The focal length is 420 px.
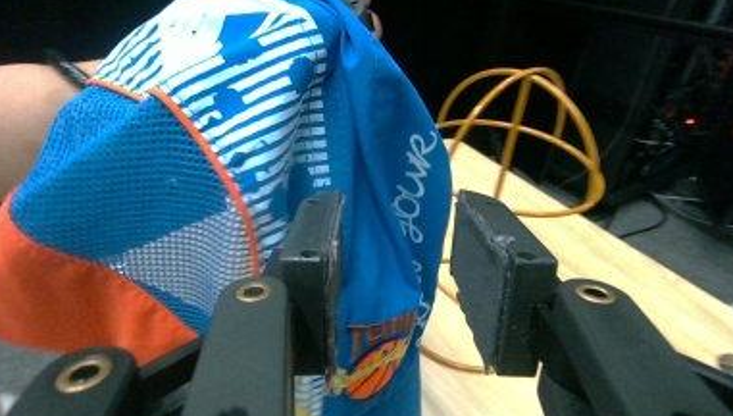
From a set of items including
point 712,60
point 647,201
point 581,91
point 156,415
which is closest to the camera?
point 156,415

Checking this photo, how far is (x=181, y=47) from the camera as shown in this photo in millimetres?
125

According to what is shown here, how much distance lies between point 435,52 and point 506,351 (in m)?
1.498

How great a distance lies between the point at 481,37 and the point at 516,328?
1.597 metres

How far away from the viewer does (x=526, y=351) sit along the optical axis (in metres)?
0.081

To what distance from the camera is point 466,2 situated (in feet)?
4.544

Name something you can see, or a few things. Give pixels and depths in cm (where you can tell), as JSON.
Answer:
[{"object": "ring", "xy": [530, 133]}, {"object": "cap", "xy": [229, 122], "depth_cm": 12.3}, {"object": "table", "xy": [626, 266], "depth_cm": 53.6}]

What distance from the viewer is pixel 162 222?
132 millimetres

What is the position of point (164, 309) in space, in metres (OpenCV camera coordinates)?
(-0.069, 0.035, 0.141)

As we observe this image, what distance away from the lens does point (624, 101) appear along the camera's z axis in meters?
1.388

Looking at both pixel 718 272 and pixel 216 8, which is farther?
pixel 718 272

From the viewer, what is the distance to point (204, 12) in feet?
0.422

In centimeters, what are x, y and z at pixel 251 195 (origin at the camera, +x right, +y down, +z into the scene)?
(-3.5, -0.4, 12.6)

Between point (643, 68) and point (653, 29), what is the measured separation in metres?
0.292

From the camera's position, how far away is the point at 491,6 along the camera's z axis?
142.2cm

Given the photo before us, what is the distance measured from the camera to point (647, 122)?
168.6 cm

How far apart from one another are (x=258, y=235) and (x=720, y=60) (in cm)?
215.4

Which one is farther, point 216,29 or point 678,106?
point 678,106
